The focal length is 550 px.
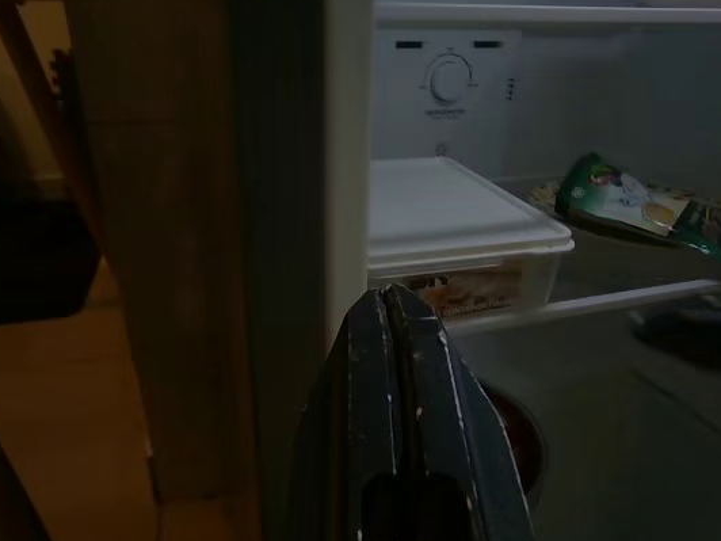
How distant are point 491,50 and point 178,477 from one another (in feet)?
2.399

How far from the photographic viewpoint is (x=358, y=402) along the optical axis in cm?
7.6

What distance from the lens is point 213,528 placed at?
86.7cm

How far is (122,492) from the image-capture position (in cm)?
90.6

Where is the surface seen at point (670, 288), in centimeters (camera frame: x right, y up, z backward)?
(24.1, -1.3, -43.3)

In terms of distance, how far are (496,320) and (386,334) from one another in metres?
0.321

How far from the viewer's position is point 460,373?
0.260 feet

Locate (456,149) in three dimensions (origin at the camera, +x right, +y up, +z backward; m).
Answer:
(0.098, 0.123, -0.562)

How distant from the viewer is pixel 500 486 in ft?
0.220

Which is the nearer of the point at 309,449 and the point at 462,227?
the point at 309,449

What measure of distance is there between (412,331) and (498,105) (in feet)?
1.696

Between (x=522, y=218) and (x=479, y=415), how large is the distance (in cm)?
34.2

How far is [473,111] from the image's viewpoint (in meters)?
0.550

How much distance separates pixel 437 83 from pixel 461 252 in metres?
0.239

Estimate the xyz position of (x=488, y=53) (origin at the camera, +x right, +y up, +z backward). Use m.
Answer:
(0.124, 0.209, -0.527)

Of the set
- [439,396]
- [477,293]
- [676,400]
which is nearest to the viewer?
[439,396]

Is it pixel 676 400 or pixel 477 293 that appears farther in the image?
pixel 676 400

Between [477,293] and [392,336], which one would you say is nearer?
[392,336]

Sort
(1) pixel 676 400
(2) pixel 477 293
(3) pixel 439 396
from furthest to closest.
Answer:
1. (1) pixel 676 400
2. (2) pixel 477 293
3. (3) pixel 439 396

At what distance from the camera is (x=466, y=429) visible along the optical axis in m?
0.071

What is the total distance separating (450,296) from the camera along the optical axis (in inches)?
14.65

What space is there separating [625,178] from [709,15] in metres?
0.154

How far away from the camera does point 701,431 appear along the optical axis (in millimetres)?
556
